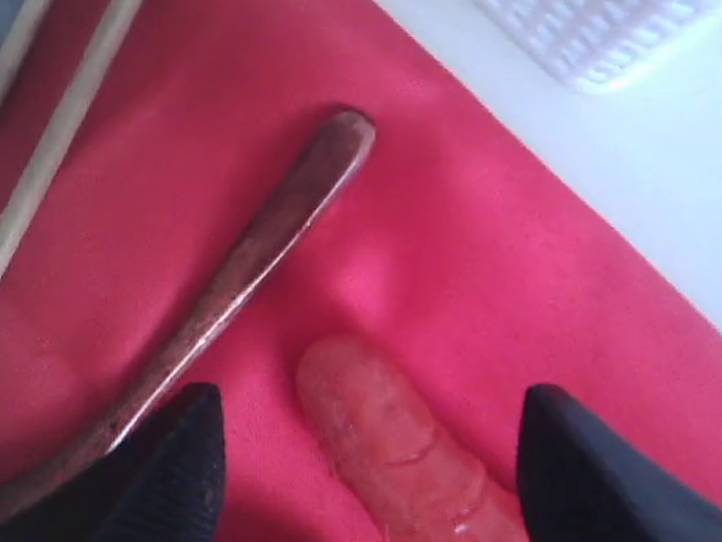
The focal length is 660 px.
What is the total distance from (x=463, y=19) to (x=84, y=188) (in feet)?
0.382

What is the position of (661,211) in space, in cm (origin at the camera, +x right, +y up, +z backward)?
(8.4, 1.7, -18.7)

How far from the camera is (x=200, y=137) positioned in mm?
180

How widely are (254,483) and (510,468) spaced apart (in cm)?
6.5

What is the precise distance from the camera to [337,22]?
17.9 cm

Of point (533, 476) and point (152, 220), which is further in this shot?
point (152, 220)

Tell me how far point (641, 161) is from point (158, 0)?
0.465ft

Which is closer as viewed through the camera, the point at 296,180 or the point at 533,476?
the point at 533,476

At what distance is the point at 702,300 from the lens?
184 mm

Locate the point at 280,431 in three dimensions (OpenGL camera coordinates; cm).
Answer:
(-2.1, -4.1, -17.4)

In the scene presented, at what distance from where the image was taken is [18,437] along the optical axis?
174 mm

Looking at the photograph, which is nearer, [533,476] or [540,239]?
[533,476]

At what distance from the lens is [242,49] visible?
18.1 cm

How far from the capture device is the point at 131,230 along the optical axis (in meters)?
0.179

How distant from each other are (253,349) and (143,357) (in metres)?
0.028

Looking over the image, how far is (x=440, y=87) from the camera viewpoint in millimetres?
176

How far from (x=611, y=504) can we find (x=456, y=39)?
0.476ft

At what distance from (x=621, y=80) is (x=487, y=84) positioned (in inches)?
1.41

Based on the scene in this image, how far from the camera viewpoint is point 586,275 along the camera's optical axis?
172 mm

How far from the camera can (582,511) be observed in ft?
0.303

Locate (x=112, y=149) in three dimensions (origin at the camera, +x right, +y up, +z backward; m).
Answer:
(-0.067, 0.033, -0.181)
